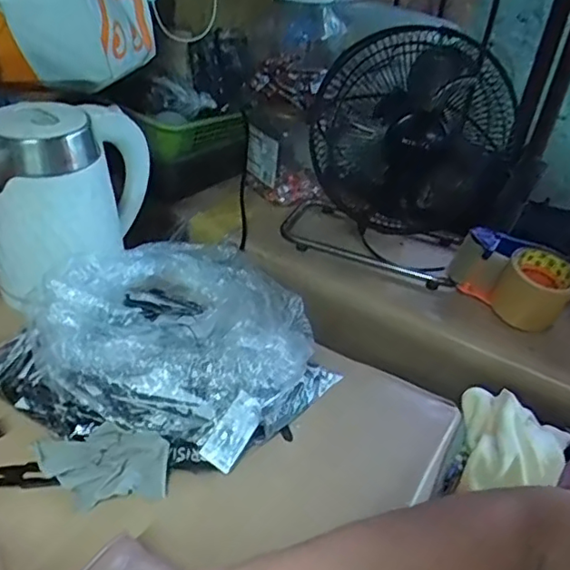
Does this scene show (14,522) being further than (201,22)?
No

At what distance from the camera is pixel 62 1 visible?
67.0 centimetres

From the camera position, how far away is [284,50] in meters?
0.968

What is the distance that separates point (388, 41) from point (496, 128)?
0.191 meters

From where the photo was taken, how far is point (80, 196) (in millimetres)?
629

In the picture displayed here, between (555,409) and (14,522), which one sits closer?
(14,522)

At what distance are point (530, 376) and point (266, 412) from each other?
0.378 metres

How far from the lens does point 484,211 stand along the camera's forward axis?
3.046 ft

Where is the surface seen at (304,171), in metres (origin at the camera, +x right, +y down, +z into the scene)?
(0.034, -0.200, 1.036)

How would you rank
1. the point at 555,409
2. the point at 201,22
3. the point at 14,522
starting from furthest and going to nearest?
the point at 201,22
the point at 555,409
the point at 14,522

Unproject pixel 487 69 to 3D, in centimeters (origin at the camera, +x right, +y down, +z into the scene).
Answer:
(26.7, -28.3, 77.1)

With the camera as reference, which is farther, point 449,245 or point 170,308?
point 449,245

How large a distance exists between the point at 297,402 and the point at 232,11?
2.910 feet

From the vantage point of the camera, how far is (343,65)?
77.3cm

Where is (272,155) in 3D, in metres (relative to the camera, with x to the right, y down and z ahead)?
(-0.020, -0.214, 0.970)

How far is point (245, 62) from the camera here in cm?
100.8

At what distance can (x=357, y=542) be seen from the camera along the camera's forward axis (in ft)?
1.113

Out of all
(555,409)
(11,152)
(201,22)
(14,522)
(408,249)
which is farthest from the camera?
(201,22)

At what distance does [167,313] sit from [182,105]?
0.478m

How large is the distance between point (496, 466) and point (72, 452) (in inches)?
15.74

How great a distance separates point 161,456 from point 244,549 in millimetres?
215

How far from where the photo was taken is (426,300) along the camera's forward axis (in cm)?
82.9

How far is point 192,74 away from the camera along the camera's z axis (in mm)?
1019
